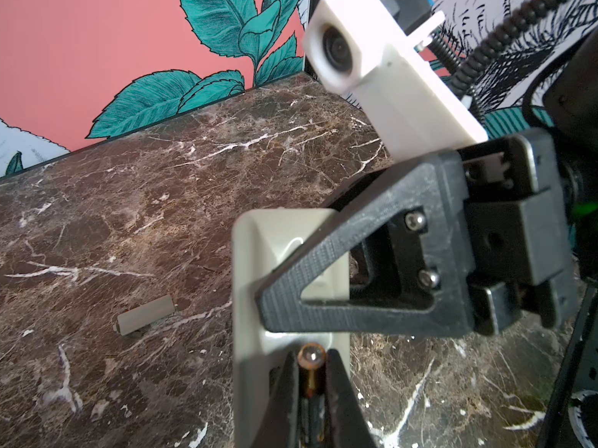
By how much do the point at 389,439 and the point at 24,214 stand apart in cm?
54.1

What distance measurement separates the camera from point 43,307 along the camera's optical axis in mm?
318

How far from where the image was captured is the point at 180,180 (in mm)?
439

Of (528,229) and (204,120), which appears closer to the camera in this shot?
(528,229)

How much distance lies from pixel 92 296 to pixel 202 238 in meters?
0.14

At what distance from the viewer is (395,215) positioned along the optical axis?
0.09 meters

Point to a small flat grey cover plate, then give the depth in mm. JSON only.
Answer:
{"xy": [145, 314], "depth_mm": 315}

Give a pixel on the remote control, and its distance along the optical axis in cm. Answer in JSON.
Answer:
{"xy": [248, 273], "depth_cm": 9.7}

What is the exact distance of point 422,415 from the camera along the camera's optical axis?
27.9 centimetres

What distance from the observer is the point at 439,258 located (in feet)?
0.30

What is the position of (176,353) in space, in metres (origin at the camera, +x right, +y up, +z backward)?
(-0.136, -0.135, -0.300)

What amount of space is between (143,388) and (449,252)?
323mm

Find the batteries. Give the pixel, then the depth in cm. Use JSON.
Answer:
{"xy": [312, 382], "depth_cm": 8.7}

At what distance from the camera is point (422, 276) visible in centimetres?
9.5

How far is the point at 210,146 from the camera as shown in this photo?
0.49m

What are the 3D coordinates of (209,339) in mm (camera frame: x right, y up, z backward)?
(-102, -125, -309)

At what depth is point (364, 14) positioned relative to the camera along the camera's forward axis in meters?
0.10

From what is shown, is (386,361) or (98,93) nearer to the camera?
(386,361)

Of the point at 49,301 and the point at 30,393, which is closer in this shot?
the point at 30,393

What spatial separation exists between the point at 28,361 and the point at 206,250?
0.657 ft
